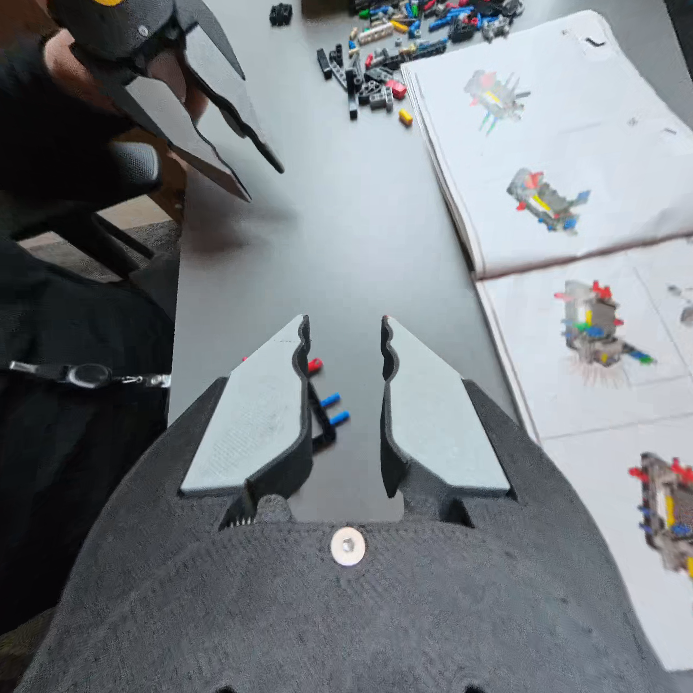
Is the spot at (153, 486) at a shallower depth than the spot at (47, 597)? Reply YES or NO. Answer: YES
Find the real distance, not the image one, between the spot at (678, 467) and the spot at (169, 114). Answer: 42.5 cm
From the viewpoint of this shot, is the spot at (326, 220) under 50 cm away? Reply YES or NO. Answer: YES
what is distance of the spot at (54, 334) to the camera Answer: 26.7 cm
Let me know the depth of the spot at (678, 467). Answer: 18.8 cm
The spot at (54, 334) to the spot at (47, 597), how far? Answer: 24.7 cm
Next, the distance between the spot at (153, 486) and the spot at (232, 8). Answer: 57.9 cm
